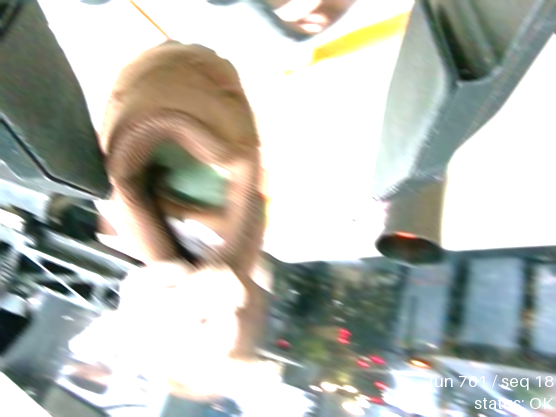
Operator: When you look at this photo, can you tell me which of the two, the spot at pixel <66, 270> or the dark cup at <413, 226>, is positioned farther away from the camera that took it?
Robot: The dark cup at <413, 226>.
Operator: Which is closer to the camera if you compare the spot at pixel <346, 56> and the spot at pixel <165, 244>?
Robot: The spot at pixel <165, 244>.
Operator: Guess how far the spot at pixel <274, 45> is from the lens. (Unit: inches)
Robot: ~13.1 in.
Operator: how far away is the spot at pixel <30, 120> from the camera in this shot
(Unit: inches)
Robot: ~2.8 in.
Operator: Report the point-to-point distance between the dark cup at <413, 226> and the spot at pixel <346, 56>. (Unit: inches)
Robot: ~6.7 in.
